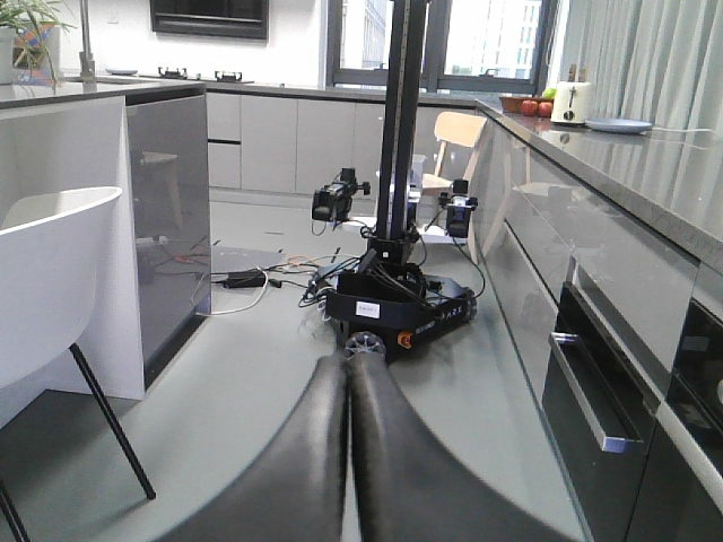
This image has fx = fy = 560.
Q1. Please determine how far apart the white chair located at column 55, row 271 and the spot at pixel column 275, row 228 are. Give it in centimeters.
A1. 267.9 cm

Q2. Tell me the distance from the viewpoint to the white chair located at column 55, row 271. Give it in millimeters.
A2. 961 mm

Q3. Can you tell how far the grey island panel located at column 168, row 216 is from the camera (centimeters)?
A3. 183.1 cm

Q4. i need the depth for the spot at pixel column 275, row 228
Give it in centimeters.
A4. 363.6 cm

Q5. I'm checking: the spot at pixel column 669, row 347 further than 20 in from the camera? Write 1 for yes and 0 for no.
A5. 1

